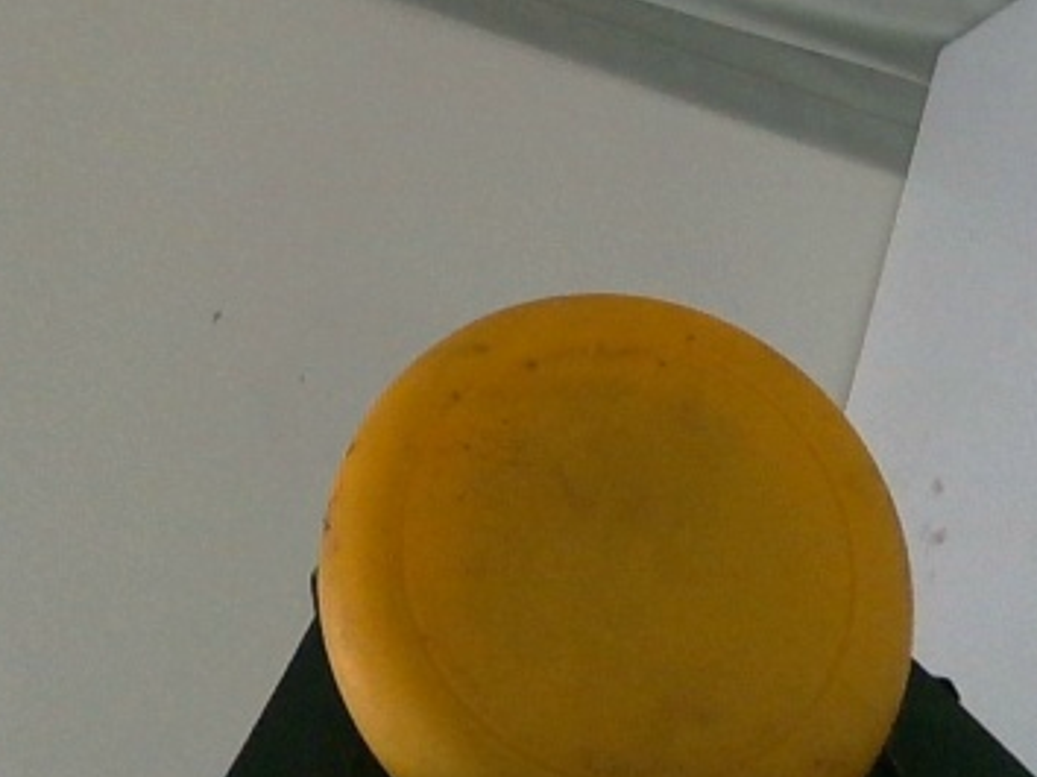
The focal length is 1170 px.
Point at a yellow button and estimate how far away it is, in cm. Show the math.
Position in the image: (613, 567)
Endpoints: (320, 592), (906, 592)
Size in pixels = 906 - 320 = 586 px
Actual size ≈ 3.5 cm
Distance from the camera = focal length · actual size / size in pixels = 1170 · 3.5 / 586 = 7.0 cm
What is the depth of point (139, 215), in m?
0.780
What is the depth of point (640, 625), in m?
0.067
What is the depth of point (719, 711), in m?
0.065
